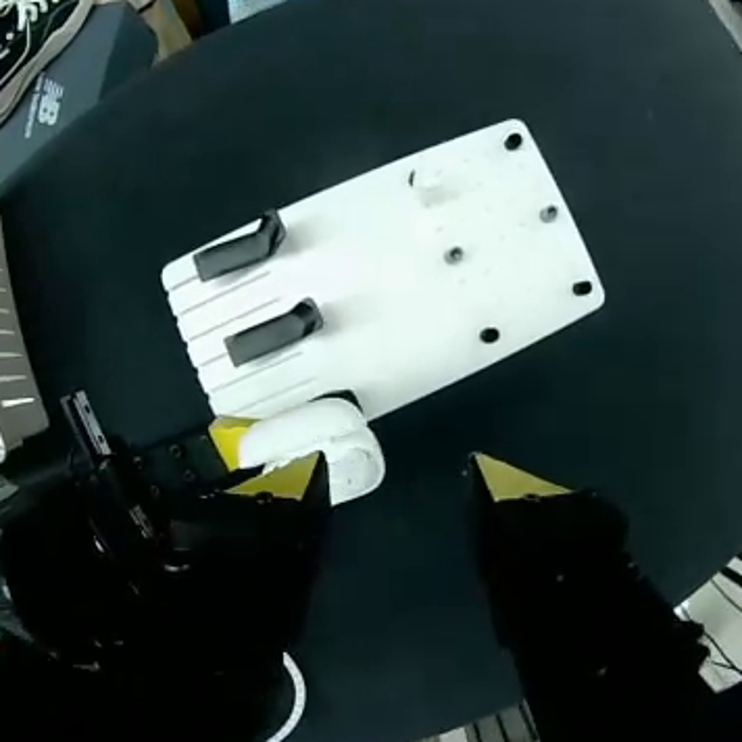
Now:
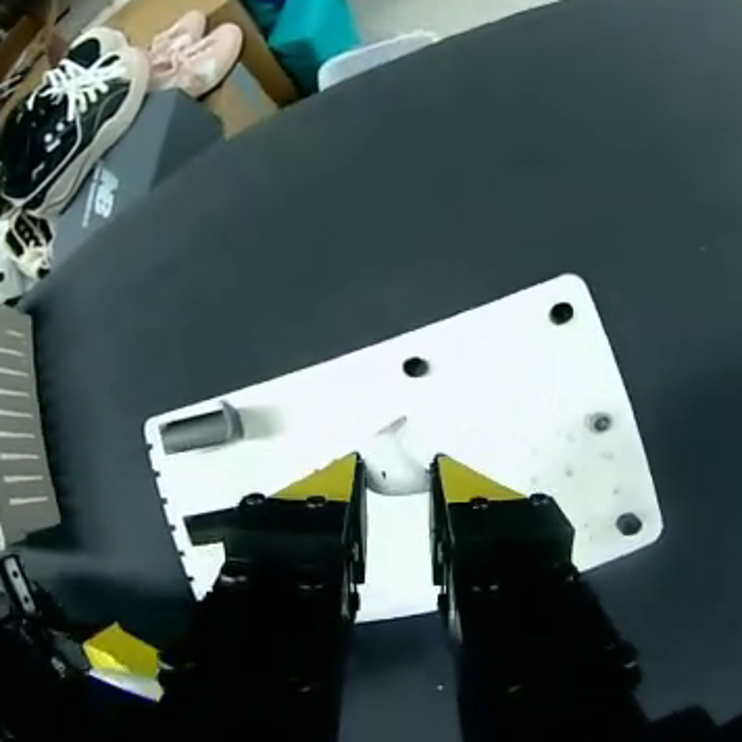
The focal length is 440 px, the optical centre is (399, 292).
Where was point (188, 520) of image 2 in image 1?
[230, 340]
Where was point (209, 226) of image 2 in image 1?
[219, 92]
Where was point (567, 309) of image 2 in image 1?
[518, 138]
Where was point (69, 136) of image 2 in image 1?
[18, 45]
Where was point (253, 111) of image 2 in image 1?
[176, 30]
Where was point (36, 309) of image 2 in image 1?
[6, 202]
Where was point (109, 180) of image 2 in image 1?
[54, 89]
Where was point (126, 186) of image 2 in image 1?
[71, 93]
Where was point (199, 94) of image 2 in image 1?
[138, 8]
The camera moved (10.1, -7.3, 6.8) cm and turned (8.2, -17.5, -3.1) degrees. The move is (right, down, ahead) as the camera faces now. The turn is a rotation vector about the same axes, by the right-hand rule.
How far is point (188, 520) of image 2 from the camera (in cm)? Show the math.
Same point in image 1: (230, 340)
Lens distortion: too large to triangulate
Depth: about 21.6 cm
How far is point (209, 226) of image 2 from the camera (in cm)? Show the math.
Same point in image 1: (219, 92)
Lens distortion: too large to triangulate
Depth: about 29.3 cm
